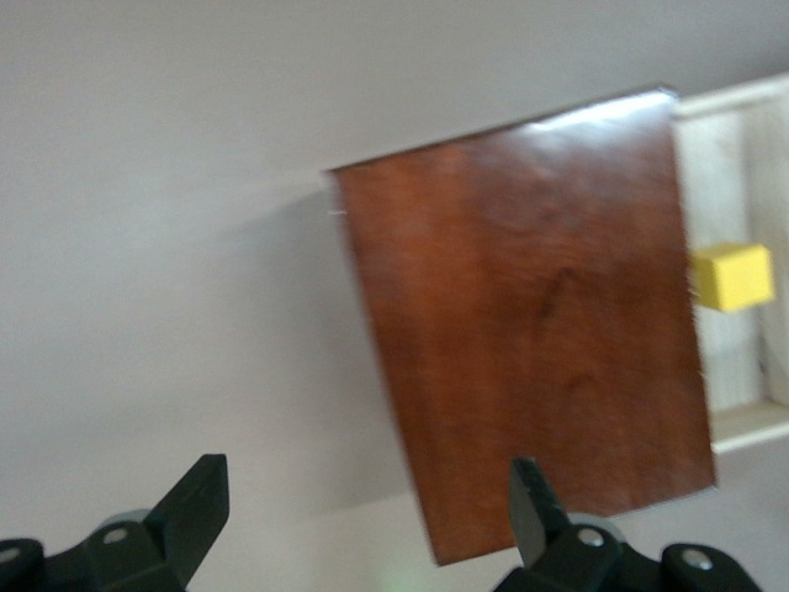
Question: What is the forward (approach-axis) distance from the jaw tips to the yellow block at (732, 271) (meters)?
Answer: 0.27 meters in the pointing direction.

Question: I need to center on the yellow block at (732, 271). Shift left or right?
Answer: My answer: right.

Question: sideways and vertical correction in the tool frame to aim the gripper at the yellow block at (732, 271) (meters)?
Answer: It's 0.31 meters to the right and 0.07 meters up in the gripper's frame.

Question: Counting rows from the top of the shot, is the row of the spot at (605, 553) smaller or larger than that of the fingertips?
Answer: The row number is larger for the spot at (605, 553).

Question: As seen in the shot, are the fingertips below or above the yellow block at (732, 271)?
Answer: In the shot, the fingertips are below the yellow block at (732, 271).

